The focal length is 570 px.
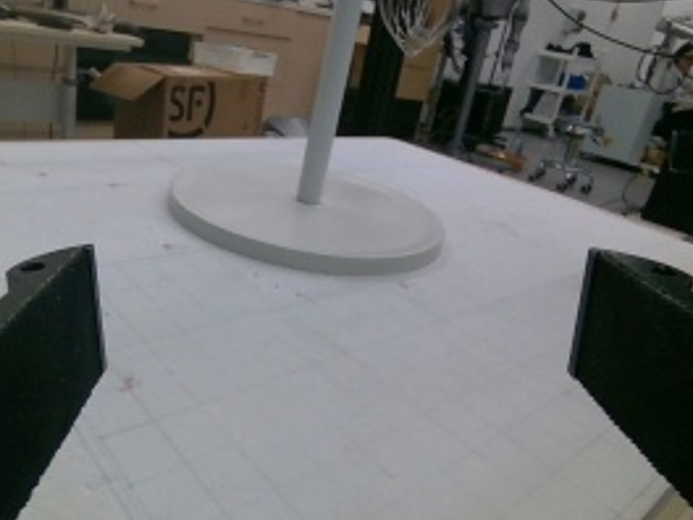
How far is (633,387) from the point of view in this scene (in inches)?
3.67

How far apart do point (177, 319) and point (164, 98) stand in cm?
176.7

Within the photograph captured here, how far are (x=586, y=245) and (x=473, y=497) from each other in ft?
1.234

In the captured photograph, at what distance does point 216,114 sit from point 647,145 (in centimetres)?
325.3

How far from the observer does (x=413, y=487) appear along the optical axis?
205mm

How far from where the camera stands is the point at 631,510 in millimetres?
221

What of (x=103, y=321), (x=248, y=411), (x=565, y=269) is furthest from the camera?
(x=565, y=269)

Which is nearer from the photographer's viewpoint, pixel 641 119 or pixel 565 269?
pixel 565 269

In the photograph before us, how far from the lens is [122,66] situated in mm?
1865

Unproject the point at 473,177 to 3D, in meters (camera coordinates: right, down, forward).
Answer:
(0.152, -0.101, 0.713)

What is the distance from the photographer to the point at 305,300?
31.6 cm

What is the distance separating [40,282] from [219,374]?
0.542ft

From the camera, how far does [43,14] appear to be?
63.80 inches

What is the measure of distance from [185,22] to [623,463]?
2634 mm

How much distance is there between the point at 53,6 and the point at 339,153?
176.4 centimetres

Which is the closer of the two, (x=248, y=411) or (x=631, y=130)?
(x=248, y=411)

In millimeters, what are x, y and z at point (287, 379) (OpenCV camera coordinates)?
(-26, 51, 245)

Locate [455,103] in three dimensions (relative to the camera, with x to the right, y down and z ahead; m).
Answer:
(0.662, -0.972, 3.618)

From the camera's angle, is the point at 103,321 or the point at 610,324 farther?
the point at 103,321

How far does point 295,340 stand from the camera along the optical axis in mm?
276

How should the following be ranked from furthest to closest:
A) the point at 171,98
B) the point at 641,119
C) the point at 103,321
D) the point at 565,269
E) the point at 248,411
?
the point at 641,119 → the point at 171,98 → the point at 565,269 → the point at 103,321 → the point at 248,411

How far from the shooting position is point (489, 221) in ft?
1.763

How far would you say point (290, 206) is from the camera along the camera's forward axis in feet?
1.396
